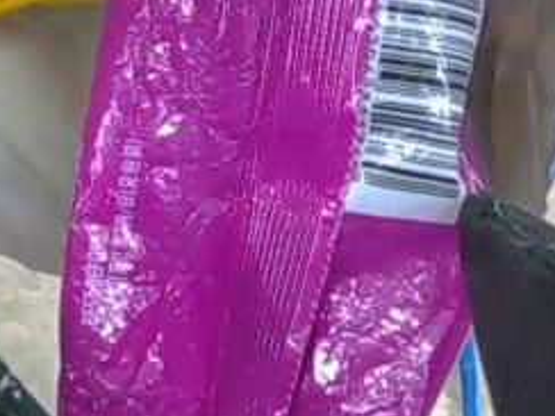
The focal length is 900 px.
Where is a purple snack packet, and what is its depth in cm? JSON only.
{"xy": [267, 130], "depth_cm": 15.5}
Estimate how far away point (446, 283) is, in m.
0.16
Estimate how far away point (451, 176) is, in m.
0.15
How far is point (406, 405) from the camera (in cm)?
16.1
